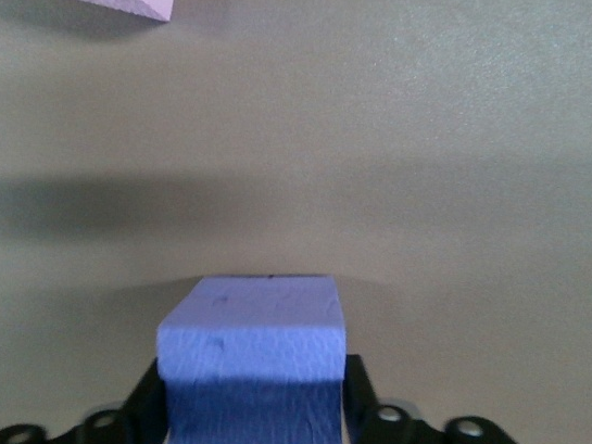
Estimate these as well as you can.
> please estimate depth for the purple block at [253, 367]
13 cm
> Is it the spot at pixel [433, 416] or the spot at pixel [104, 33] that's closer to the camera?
the spot at pixel [104, 33]
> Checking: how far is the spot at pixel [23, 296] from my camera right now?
20 cm
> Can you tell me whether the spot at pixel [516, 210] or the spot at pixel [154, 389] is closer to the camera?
the spot at pixel [154, 389]
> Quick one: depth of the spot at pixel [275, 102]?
18 cm
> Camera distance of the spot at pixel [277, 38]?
17 cm
